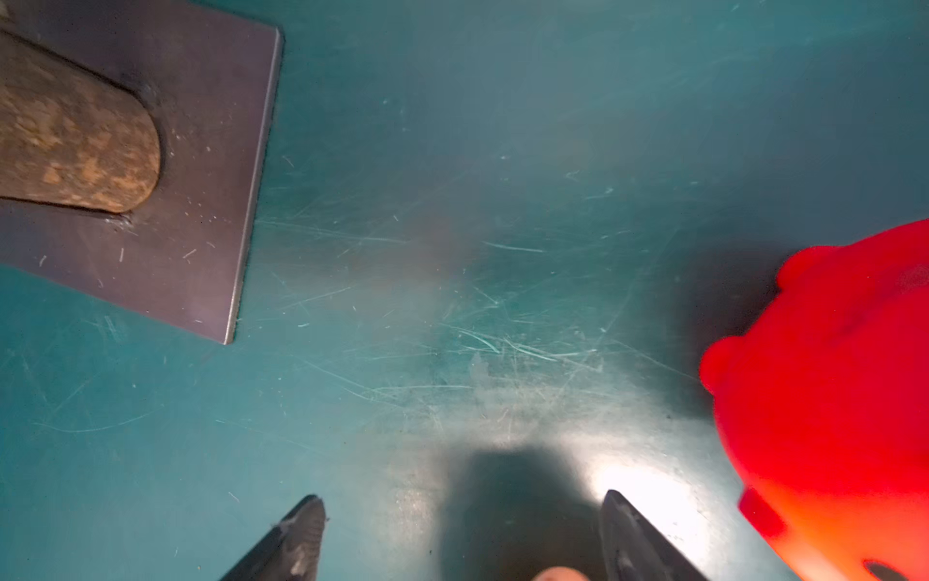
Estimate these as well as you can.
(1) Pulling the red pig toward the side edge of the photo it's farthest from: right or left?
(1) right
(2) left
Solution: 2
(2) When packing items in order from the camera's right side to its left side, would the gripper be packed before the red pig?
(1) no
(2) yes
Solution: 1
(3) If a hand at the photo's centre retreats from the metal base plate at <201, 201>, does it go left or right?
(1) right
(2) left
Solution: 1
